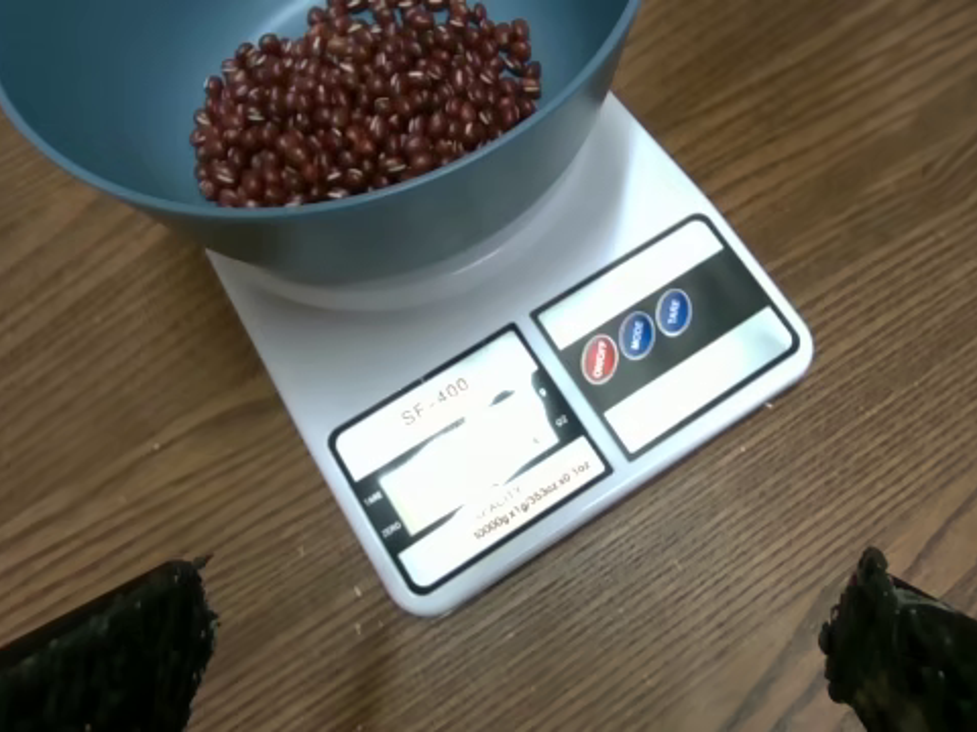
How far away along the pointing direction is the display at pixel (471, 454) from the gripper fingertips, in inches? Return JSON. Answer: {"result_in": 3.8}
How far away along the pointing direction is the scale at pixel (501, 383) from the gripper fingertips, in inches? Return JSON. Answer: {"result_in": 4.4}
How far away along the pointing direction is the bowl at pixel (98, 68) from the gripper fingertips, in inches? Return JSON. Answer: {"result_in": 5.4}
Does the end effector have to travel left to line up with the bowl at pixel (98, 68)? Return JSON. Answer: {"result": true}
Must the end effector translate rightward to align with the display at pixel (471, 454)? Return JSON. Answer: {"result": false}
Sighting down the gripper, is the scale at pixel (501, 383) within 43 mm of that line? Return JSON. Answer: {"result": true}
